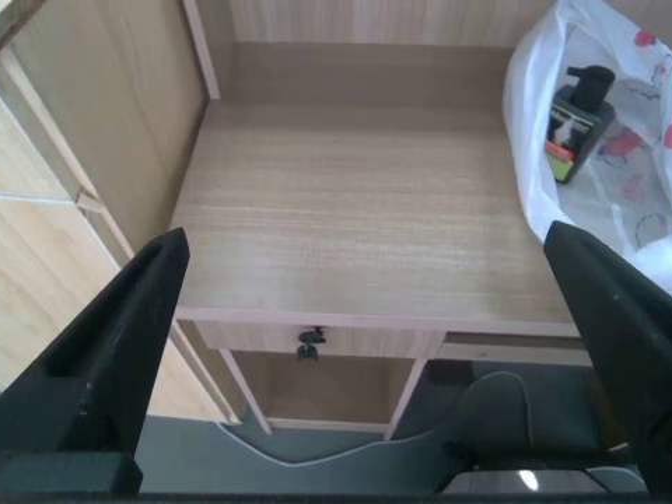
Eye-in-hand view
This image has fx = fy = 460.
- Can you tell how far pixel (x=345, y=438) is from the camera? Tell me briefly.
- Approximately 107.5 centimetres.
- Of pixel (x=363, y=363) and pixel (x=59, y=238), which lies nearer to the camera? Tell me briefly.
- The closer one is pixel (x=59, y=238).
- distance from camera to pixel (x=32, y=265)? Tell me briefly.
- Roughly 49.8 centimetres from the viewpoint.
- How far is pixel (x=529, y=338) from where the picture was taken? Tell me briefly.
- It's roughly 54.7 centimetres from the lens.
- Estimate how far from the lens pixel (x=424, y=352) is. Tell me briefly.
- I'd say 58.0 centimetres.
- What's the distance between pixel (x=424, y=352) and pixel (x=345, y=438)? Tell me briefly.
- 59.0 centimetres
